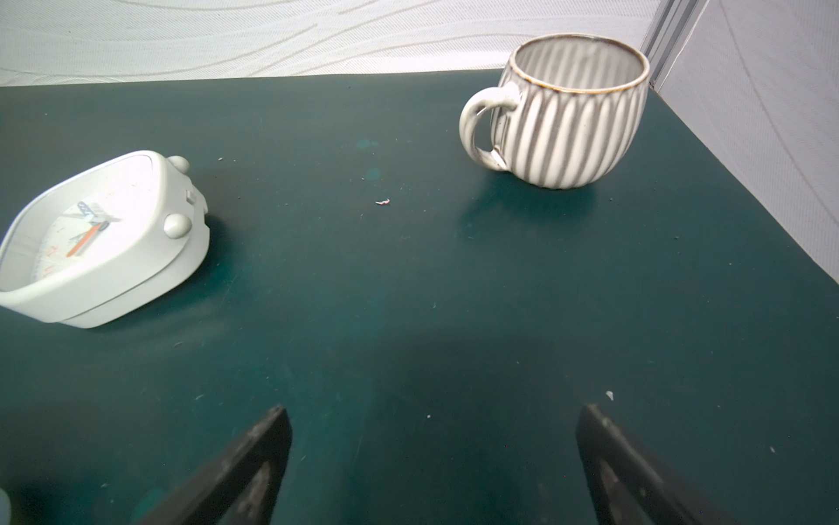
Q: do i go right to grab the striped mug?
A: Yep.
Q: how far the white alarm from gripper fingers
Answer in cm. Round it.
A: Roughly 21 centimetres.
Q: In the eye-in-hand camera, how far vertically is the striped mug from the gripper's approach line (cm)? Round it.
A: Should be 9 centimetres up.
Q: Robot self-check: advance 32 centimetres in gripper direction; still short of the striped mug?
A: Nope.
